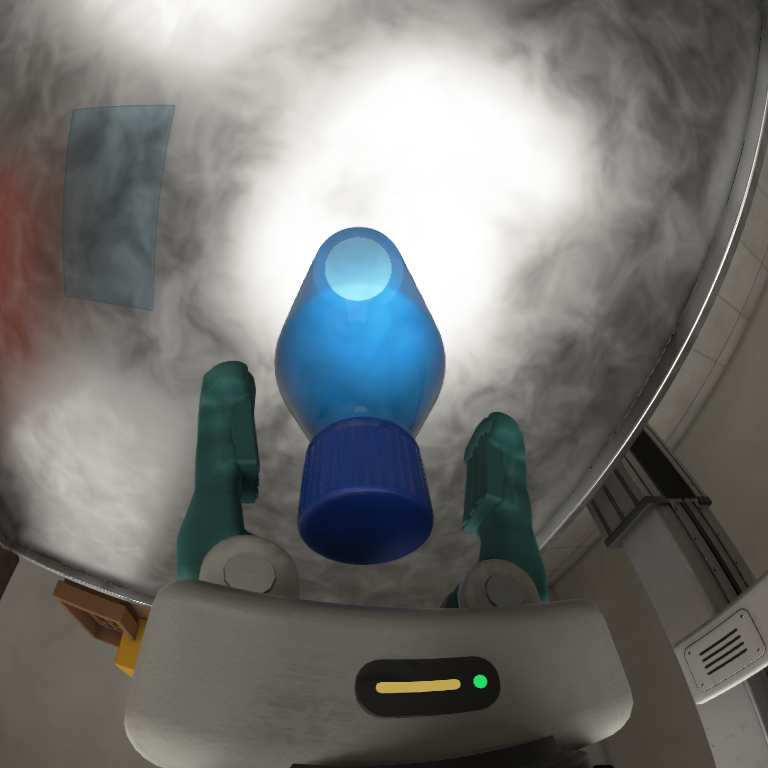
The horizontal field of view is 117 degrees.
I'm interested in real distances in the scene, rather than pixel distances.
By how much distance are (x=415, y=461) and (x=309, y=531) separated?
32mm

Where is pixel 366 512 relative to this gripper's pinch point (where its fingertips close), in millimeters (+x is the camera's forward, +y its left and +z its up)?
(-40, -2, -20)

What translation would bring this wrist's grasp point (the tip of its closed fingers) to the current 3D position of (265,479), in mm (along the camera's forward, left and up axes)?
(285, 131, -100)

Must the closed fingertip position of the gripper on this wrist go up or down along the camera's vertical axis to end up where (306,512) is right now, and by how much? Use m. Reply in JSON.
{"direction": "down", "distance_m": 0.020}

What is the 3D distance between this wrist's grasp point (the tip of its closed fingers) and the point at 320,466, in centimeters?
3.7

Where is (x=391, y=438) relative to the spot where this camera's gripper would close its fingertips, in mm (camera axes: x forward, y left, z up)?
(-27, -7, -4)

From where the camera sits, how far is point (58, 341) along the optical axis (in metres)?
0.29

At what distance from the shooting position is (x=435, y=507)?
0.45m

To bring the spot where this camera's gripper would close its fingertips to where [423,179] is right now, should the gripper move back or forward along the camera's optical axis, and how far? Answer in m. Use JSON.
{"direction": "forward", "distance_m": 0.131}

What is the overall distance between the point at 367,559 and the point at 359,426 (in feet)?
0.12

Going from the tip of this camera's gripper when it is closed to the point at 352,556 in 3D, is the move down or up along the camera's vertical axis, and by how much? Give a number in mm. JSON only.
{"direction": "down", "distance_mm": 36}

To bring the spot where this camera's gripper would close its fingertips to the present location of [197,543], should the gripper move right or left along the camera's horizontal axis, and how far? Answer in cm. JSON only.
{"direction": "left", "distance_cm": 2.9}

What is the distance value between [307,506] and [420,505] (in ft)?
0.09

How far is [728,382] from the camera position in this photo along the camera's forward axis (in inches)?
55.63

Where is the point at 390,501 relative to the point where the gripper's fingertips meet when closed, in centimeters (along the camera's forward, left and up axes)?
(-4.2, -0.7, -1.6)

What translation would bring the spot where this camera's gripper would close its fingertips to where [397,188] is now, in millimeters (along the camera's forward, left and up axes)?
(134, -16, 157)

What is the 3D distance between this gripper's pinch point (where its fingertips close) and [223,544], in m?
0.07

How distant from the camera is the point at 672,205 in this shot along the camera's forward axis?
26.1 centimetres

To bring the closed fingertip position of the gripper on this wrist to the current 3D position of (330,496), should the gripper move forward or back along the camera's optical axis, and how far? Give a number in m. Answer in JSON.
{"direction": "back", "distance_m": 0.044}

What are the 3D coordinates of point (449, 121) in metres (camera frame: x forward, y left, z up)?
(0.229, -0.049, 0.196)
